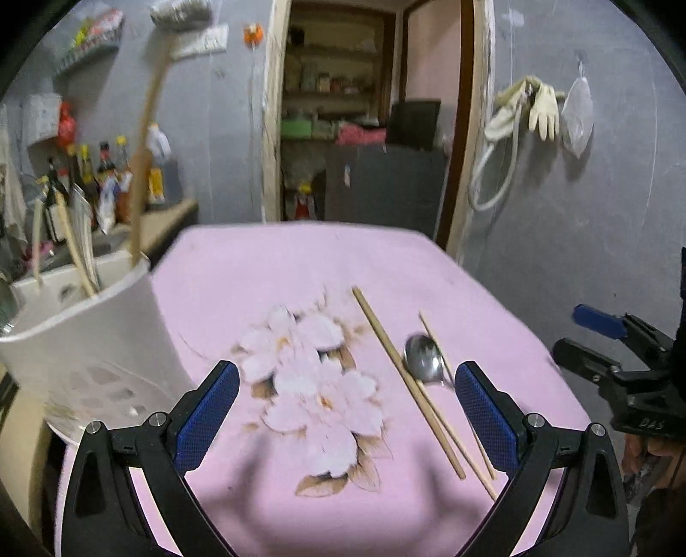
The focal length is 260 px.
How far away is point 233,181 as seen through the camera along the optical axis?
679 mm

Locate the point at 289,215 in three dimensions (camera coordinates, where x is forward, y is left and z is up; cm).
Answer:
(181.7, 39.8, 53.1)

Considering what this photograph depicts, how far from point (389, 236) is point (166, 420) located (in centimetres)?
44.5

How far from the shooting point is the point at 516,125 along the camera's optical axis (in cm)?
58.1

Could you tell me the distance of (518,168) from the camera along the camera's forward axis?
2.353 feet

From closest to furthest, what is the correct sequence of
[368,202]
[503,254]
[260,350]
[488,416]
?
[488,416]
[260,350]
[503,254]
[368,202]

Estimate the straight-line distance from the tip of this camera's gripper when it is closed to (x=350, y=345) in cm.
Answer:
11.0

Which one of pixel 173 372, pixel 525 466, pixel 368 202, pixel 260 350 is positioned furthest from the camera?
pixel 368 202

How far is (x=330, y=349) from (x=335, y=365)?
0.018 m

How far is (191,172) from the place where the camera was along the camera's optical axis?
0.619 meters

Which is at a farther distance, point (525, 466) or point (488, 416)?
point (488, 416)

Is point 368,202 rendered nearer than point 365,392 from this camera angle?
No

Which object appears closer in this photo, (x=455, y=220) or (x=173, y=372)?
(x=173, y=372)

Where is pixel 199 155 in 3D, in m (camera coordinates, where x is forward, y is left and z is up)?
(0.602, 0.416, 0.383)

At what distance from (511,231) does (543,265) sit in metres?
0.190

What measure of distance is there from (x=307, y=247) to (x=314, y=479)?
319 mm

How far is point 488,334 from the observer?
25.6 cm

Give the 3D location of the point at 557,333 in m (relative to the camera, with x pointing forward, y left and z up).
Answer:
(0.631, -0.681, -0.141)

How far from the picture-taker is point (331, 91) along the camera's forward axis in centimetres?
156.5

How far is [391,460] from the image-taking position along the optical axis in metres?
0.147

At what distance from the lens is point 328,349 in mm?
231

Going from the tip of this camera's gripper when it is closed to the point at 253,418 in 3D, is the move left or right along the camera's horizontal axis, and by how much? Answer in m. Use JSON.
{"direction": "left", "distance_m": 0.065}

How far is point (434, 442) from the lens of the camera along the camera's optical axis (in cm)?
15.9

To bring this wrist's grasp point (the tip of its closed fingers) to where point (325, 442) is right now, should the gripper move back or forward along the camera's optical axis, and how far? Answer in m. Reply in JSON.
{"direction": "forward", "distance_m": 0.024}

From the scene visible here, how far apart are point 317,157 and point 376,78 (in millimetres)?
832

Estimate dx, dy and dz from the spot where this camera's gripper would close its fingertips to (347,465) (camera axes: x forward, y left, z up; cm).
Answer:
(1.0, -0.2, -7.8)

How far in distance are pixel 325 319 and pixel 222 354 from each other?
0.107 meters
